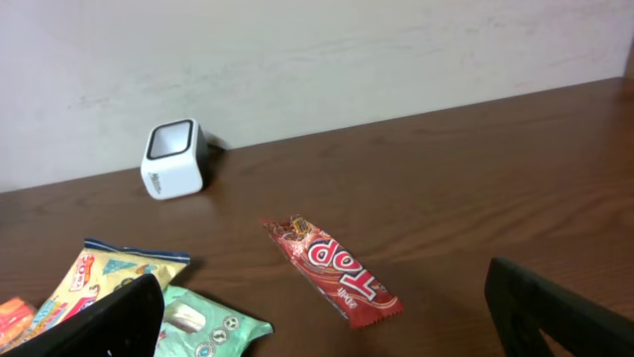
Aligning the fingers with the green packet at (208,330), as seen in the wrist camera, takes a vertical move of 14.2 cm down.
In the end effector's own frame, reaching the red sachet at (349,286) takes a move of 2.9 cm to the right, 13.0 cm down and 14.2 cm forward.
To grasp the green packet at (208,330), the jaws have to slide left.
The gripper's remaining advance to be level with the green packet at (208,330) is 10.6 cm.
